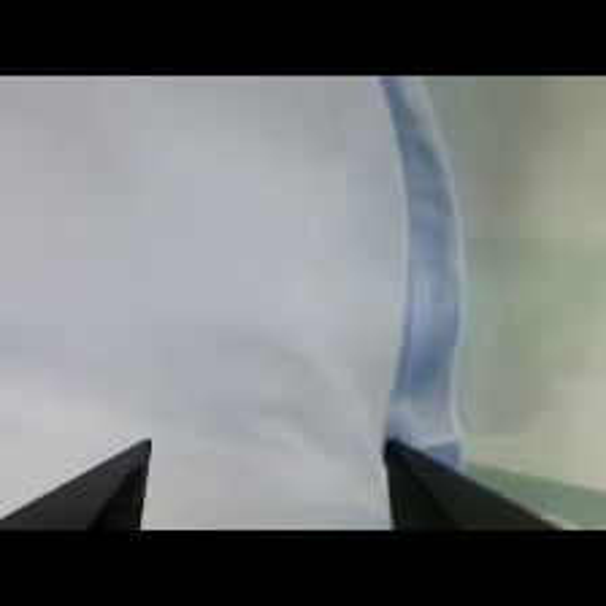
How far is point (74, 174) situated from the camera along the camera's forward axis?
0.736 feet

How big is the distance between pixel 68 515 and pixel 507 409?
0.443 feet

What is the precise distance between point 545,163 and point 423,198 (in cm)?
3.1

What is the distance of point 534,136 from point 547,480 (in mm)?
112

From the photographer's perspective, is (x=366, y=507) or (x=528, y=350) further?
(x=366, y=507)

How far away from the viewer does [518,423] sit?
197 mm

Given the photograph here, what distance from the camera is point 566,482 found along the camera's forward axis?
201 mm

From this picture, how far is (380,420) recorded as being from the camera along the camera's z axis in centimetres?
22.3

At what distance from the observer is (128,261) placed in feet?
0.773

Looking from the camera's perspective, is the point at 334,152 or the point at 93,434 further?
the point at 93,434

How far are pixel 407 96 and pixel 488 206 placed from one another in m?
0.036

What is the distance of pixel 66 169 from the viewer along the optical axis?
224mm

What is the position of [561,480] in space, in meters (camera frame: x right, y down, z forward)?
(0.097, 0.046, 0.201)

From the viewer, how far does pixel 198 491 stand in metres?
0.297

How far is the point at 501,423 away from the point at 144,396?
0.150 metres

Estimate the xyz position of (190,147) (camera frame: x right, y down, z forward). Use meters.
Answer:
(-0.023, -0.060, 0.196)

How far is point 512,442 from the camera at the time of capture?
20.2 centimetres

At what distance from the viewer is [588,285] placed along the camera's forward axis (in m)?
0.166

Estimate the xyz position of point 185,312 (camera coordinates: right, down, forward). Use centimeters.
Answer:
(-3.0, -0.9, 23.7)
